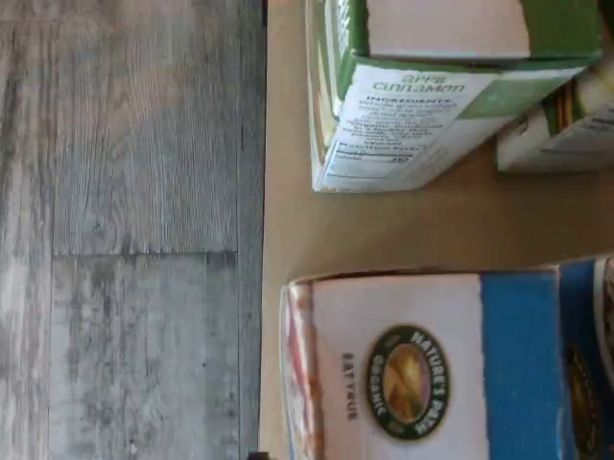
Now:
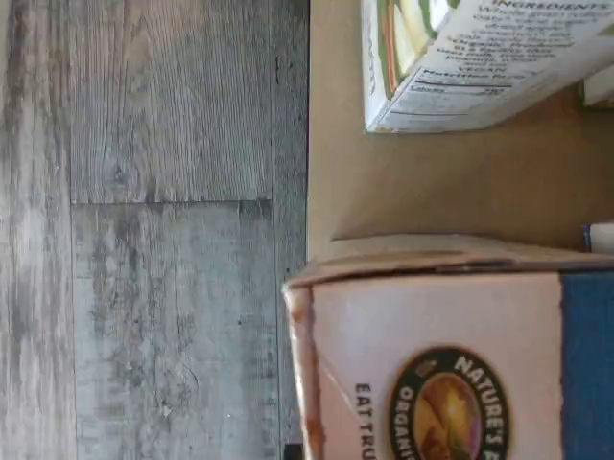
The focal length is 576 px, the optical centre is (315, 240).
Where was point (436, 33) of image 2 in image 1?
[338, 117]
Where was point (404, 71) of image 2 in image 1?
[326, 144]
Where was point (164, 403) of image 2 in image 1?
[131, 442]
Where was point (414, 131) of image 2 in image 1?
[354, 192]
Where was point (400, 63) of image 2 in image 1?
[323, 138]
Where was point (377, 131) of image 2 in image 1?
[323, 191]
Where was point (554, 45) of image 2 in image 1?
[428, 126]
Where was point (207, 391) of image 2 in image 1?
[172, 430]
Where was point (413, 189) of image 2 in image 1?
[355, 240]
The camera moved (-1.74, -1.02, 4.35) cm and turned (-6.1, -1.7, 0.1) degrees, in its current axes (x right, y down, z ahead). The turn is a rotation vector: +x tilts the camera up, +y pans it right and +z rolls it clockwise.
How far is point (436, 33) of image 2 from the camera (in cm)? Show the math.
Same point in image 1: (338, 117)
Lens distortion: small
Without the rotation = (338, 117) rotated by (6.1, 1.7, -0.1) degrees = (356, 51)
Shift in x = 356 - 436 = -80 px
Pixels from centre = 356 - 315 = 41 px
Depth = (focal length * move right - pixels from centre * move ahead) / shift = (576 * (-1.74) - 41 * 4.35) / (-80) = (-1002.24 - 178.35) / (-80) = -1180.59 / (-80) = 14.8 cm
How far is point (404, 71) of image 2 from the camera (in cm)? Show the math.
Same point in image 1: (326, 144)
Lens distortion: small
Without the rotation = (326, 144) rotated by (6.1, 1.7, -0.1) degrees = (343, 79)
Shift in x = 343 - 404 = -61 px
Pixels from centre = 343 - 315 = 28 px
Depth = (focal length * move right - pixels from centre * move ahead) / shift = (576 * (-1.74) - 28 * 4.35) / (-61) = (-1002.24 - 121.8) / (-61) = -1124.04 / (-61) = 18.4 cm
